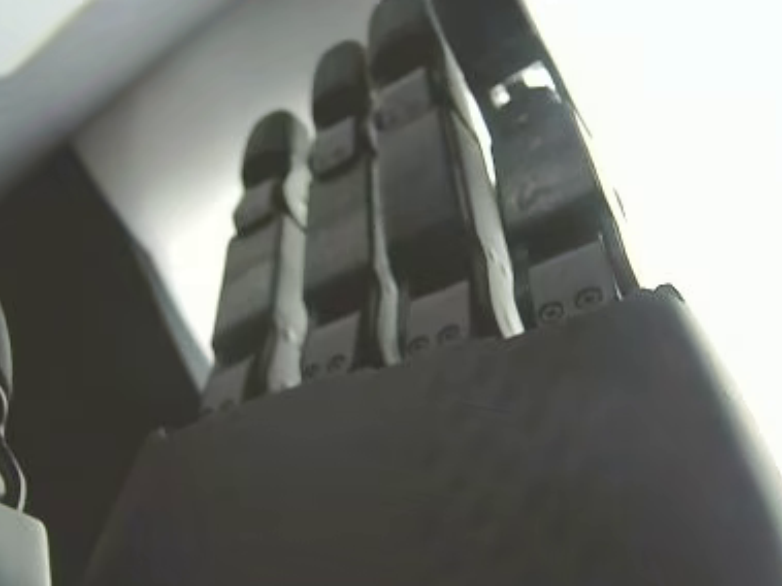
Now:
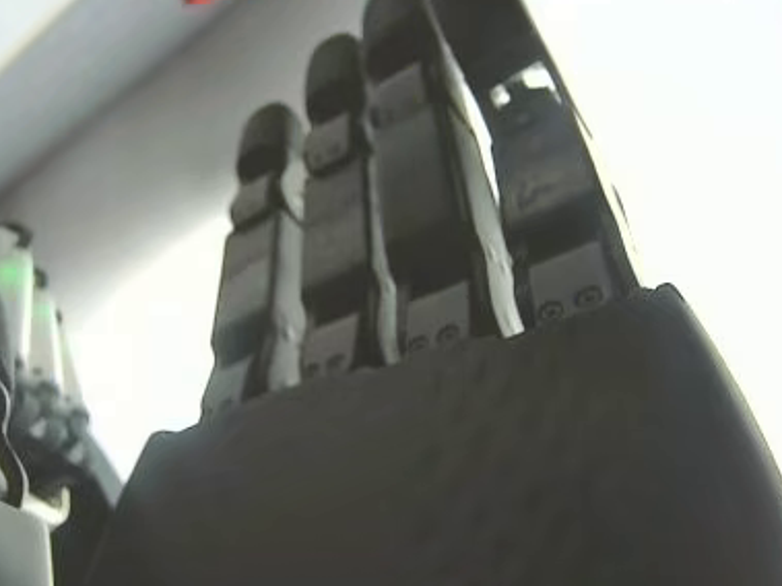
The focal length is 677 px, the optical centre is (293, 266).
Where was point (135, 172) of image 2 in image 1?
[253, 73]
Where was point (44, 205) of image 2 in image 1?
[160, 106]
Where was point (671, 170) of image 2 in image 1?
out of view
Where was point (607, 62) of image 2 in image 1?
out of view
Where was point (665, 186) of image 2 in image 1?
out of view
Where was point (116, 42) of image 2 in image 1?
out of view
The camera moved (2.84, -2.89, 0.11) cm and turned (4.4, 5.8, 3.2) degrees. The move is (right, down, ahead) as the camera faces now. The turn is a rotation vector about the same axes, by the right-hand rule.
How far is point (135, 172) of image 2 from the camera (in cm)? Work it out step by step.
Same point in image 1: (253, 73)
Lens distortion: small
Without the rotation = (253, 73) rotated by (-4.4, -5.8, -3.2) degrees = (176, 131)
Disparity in x = 176 - 135 = 41 px
Pixels from centre = 176 - 293 = -117 px
Depth = (focal length · move right - pixels from centre · move ahead) / disparity = (677 · 2.84 - (-117) · 0.11) / 41 = (1922.68 - (-12.87)) / 41 = 1935.55 / 41 = 47.2 cm
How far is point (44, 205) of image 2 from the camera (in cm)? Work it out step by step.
Same point in image 1: (160, 106)
Lens distortion: small
Without the rotation = (160, 106) rotated by (-4.4, -5.8, -3.2) degrees = (82, 166)
Disparity in y = 166 - 205 = -39 px
Pixels from centre = 166 - 266 = -100 px
Depth = (focal length · move down - pixels from centre · move ahead) / disparity = (677 · (-2.89) - (-100) · 0.11) / (-39) = (-1956.53 - (-11)) / (-39) = -1945.53 / (-39) = 49.9 cm
